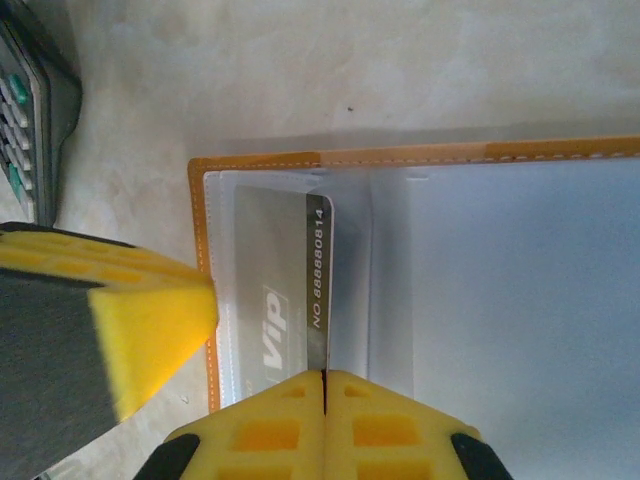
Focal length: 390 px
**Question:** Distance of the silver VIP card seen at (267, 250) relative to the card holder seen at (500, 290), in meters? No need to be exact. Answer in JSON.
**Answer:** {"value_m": 0.07}

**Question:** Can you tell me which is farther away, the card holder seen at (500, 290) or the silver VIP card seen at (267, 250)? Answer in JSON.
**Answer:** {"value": "silver VIP card"}

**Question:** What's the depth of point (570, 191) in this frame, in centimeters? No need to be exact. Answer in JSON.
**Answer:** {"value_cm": 8}

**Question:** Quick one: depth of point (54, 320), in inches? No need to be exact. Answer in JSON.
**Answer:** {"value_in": 3}

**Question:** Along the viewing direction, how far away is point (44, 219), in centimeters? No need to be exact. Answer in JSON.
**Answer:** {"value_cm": 24}

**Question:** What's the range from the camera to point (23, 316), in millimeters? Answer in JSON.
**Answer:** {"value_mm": 85}

